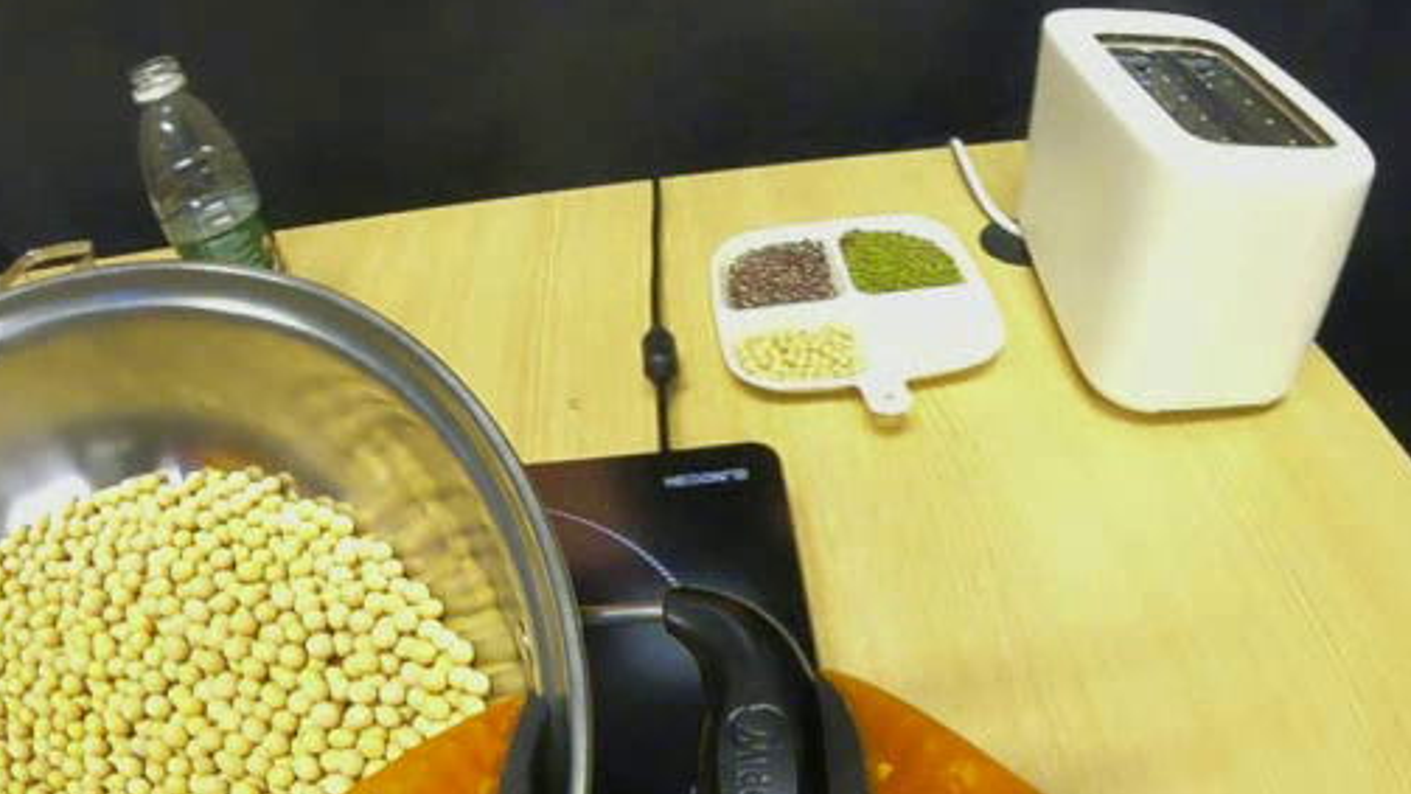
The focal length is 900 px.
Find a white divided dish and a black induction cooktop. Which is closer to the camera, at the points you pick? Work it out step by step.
White divided dish: at (856, 301), depth: about 47.6 cm
Black induction cooktop: at (697, 531), depth: about 32.1 cm
Depths: 32.1 < 47.6
Closer to the camera: black induction cooktop
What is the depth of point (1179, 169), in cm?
29.3
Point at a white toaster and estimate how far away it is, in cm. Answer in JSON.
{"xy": [1187, 209], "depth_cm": 29.9}
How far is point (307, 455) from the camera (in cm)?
22.0
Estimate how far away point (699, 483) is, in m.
0.342
